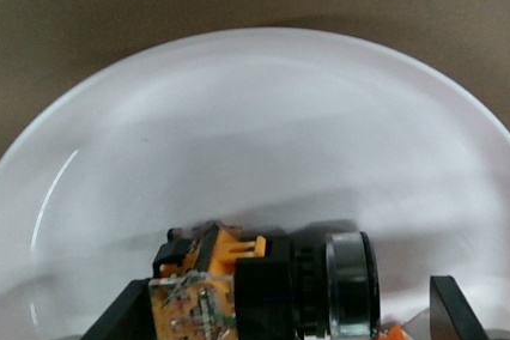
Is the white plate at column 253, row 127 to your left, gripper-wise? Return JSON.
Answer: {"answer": true}
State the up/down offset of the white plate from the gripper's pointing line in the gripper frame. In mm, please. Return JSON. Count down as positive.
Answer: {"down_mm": -58}
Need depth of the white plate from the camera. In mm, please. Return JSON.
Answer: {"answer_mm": 145}
